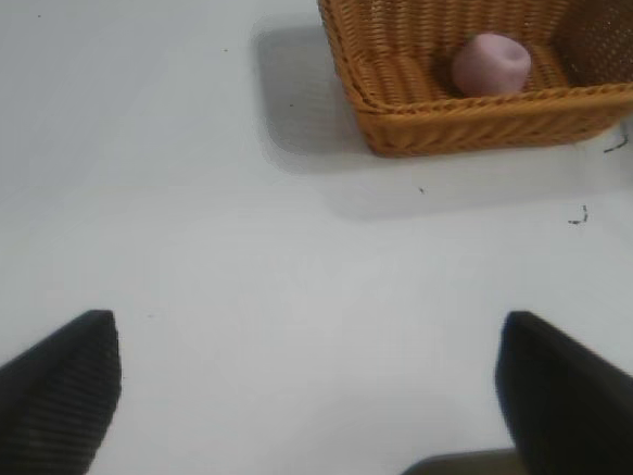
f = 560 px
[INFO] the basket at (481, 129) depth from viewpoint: 40.3 centimetres
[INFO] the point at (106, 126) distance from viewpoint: 45.0 centimetres
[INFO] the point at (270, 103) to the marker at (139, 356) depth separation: Not in view
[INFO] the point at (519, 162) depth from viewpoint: 44.0 centimetres
